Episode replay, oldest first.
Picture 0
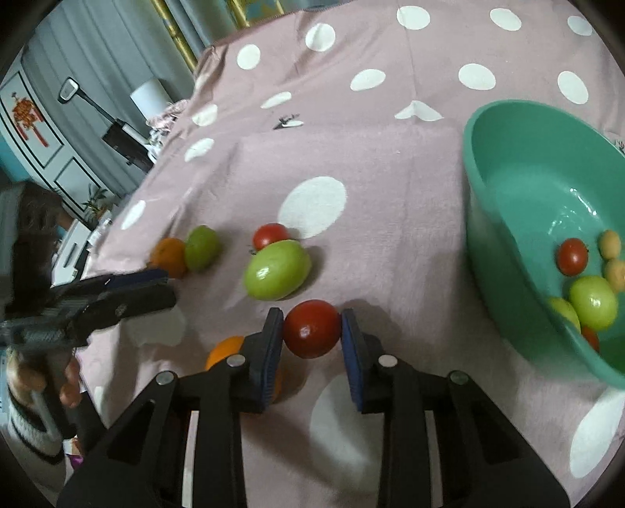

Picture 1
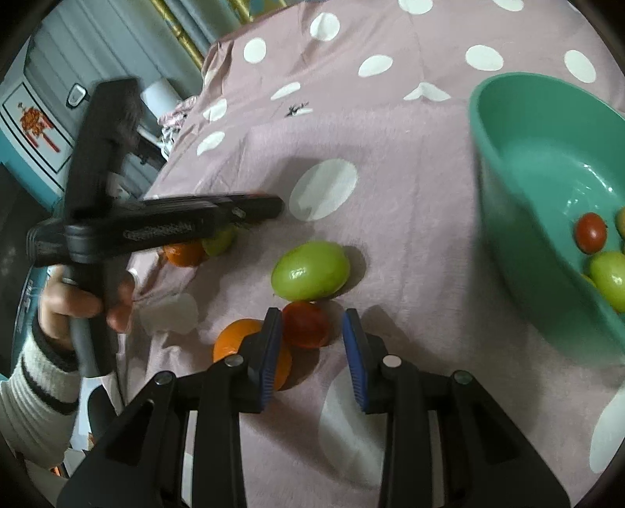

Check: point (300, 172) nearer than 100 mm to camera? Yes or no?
no
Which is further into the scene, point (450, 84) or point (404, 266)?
point (450, 84)
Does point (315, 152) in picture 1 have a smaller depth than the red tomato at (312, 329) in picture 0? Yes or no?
no
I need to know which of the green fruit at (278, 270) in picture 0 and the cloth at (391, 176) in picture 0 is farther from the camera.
the cloth
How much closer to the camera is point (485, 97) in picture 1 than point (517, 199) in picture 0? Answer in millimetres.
52 mm
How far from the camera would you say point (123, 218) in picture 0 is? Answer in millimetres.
390 mm
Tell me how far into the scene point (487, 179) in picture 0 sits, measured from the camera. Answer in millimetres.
143 mm
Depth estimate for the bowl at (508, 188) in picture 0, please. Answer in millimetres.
147 mm
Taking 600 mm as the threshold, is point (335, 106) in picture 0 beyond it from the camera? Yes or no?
no
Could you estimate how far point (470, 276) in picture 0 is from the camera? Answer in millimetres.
116 mm
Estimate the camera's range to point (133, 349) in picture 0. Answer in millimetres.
163 mm
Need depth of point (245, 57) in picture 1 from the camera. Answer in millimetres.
439 mm
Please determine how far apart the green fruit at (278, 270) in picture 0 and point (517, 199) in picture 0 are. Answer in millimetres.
203 mm
